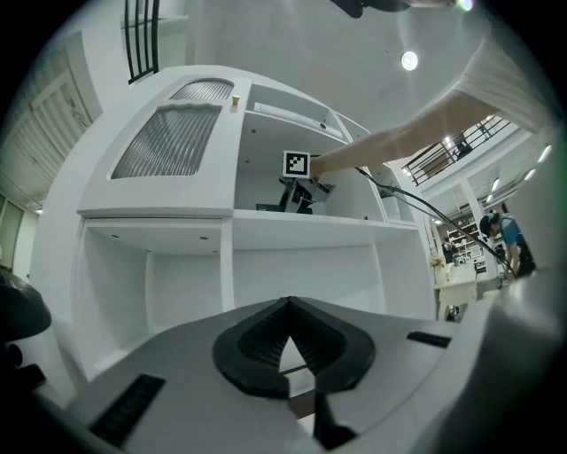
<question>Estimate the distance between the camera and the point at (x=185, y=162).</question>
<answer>0.178m.</answer>
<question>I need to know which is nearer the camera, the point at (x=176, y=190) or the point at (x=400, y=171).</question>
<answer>The point at (x=176, y=190).</answer>
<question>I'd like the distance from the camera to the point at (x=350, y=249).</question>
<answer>0.563m.</answer>
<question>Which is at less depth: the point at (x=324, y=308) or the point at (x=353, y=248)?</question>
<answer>The point at (x=324, y=308).</answer>
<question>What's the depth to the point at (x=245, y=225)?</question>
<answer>0.222m.</answer>
